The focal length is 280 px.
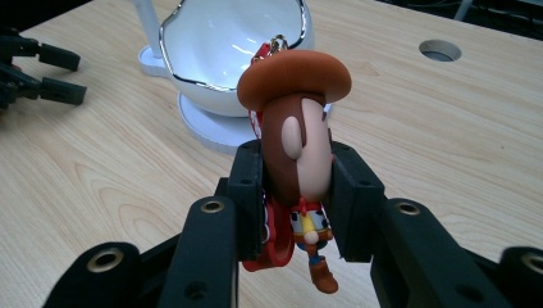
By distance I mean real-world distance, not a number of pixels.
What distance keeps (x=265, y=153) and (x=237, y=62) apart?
0.782 feet

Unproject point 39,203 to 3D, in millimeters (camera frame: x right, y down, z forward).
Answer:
(-206, 44, 245)

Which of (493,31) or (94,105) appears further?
(493,31)

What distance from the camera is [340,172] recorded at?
82mm

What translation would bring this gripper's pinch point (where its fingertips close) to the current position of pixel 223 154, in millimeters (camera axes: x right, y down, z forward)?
(-55, -6, 156)

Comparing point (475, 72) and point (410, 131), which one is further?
point (475, 72)

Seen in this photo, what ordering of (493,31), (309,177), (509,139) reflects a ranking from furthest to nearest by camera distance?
1. (493,31)
2. (509,139)
3. (309,177)

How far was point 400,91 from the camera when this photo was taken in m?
0.31

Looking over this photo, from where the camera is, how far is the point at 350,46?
0.37 m

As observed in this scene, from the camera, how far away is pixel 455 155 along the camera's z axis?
253mm

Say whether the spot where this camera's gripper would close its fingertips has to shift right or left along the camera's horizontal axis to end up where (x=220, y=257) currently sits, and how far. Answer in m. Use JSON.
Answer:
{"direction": "left", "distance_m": 0.019}

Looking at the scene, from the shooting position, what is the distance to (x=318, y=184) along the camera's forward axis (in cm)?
8.5

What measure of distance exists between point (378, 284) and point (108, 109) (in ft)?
1.10

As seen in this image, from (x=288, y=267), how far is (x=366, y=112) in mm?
178

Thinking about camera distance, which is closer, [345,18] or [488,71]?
[488,71]

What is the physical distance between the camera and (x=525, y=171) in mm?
239

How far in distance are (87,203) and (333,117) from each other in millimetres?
245

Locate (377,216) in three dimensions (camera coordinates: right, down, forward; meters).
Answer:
(0.028, 0.017, 0.075)

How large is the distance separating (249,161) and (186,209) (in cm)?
16.5

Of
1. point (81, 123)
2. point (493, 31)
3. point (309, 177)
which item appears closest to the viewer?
point (309, 177)

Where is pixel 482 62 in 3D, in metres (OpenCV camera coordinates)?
(0.255, -0.110, 0.333)

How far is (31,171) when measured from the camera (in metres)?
0.27

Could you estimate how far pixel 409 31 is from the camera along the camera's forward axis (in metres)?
0.38

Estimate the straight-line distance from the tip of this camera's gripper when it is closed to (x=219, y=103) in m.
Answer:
0.14

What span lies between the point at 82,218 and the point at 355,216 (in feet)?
0.80

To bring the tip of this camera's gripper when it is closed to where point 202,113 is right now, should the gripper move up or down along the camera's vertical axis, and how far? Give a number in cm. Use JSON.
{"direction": "up", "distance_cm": 4.7}

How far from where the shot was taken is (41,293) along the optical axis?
19.9 cm
